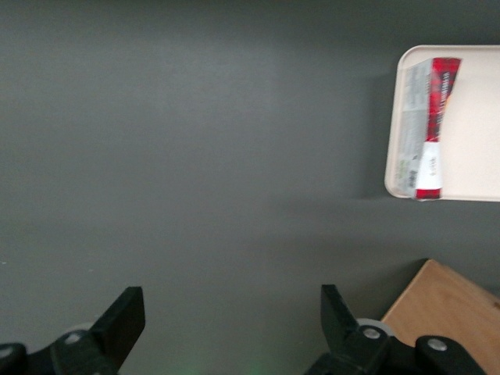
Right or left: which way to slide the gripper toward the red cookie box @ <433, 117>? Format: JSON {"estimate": "right"}
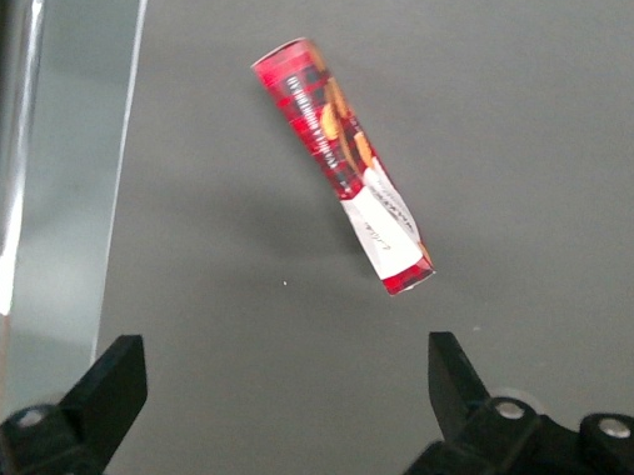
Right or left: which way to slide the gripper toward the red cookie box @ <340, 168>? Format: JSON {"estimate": "right"}
